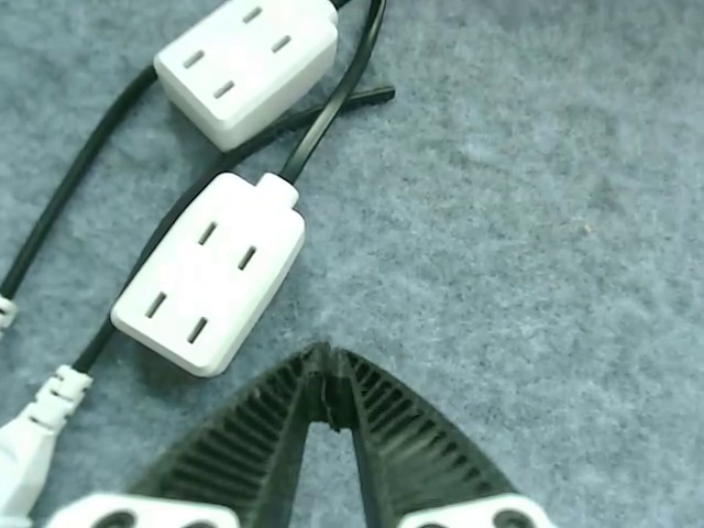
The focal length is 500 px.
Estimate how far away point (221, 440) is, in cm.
8.9
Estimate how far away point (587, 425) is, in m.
0.153
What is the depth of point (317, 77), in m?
0.154
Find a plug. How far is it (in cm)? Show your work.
Position in the image: (201, 290)
Endpoints: (159, 352), (275, 174)
Span in pixels = √((275 - 159)² + (352 - 174)²) = 212 px
True span ≈ 5.7 cm
Depth = focal length · true span / span in pixels = 500 · 5.7 / 212 = 13.4 cm
